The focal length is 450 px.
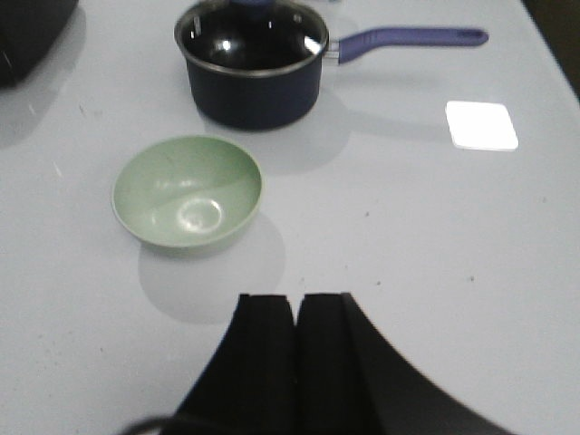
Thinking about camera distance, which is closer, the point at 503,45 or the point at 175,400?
the point at 175,400

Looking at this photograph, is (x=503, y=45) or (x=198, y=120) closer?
(x=198, y=120)

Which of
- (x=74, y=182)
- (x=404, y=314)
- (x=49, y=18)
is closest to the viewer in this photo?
(x=404, y=314)

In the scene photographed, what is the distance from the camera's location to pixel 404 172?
1.651 ft

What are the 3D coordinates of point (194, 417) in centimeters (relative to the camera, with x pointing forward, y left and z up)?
(7.3, 1.5, -3.4)

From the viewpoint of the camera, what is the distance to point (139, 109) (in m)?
0.550

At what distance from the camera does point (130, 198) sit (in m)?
0.440

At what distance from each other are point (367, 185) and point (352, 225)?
0.058 m

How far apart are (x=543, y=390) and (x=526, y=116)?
34.7 centimetres

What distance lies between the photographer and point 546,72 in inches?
24.71

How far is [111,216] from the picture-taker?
0.453 metres

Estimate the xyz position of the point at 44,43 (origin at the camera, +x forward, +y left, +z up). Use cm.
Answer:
(59.1, 31.8, 21.5)

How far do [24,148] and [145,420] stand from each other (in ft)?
1.104

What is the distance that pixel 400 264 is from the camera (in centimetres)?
42.9

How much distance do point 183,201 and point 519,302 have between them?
33.9 centimetres

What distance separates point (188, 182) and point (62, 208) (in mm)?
128

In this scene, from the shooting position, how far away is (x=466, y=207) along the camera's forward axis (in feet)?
1.559

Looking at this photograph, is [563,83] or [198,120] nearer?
[198,120]

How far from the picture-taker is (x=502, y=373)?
370mm

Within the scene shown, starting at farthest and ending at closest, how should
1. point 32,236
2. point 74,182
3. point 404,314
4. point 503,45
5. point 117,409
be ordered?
point 503,45
point 74,182
point 32,236
point 404,314
point 117,409

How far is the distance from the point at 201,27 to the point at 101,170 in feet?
0.641

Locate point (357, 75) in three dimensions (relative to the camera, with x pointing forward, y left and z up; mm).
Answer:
(610, -96, 179)

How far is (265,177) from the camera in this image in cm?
49.3
